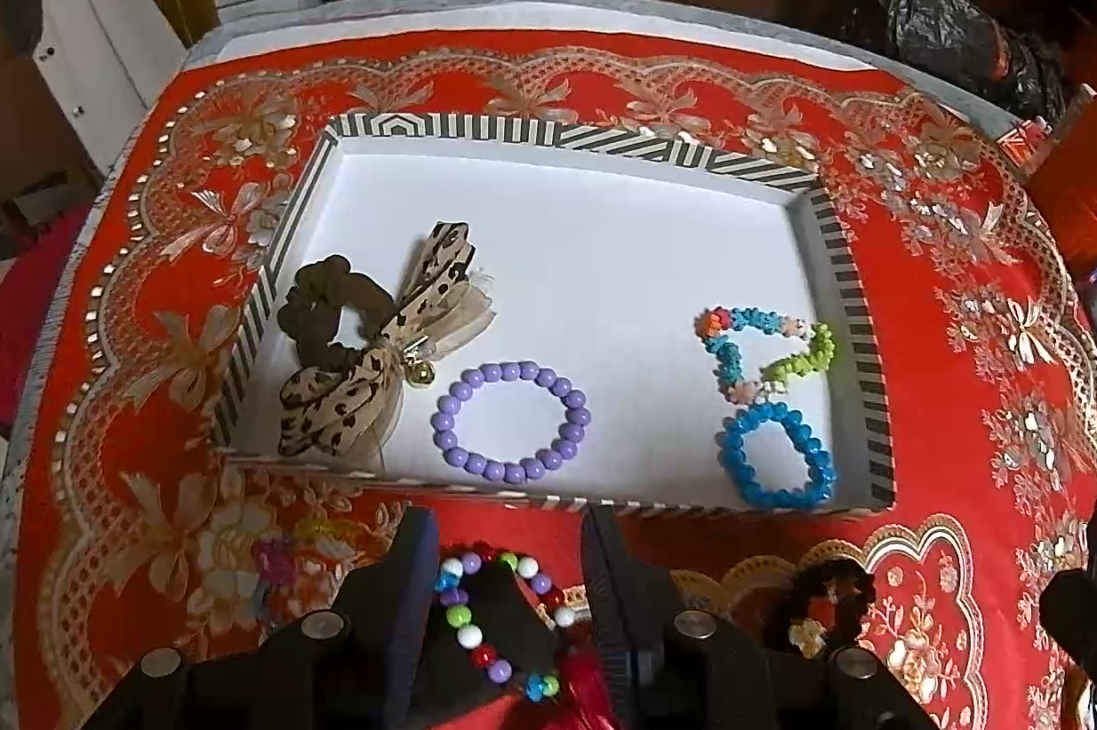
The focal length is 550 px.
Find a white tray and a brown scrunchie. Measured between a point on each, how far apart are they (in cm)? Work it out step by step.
White tray: at (602, 235), depth ≈ 31.8 cm
Brown scrunchie: at (325, 288), depth ≈ 26.2 cm
Gap in the image plane ≈ 15.3 cm
Depth gap = 31.8 - 26.2 = 5.6 cm
Distance = √(gap in the image plane² + depth gap²) = √(15.3² + 5.6²) = 16.3 cm
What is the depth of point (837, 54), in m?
0.461
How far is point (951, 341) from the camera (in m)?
0.307
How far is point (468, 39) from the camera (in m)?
0.420
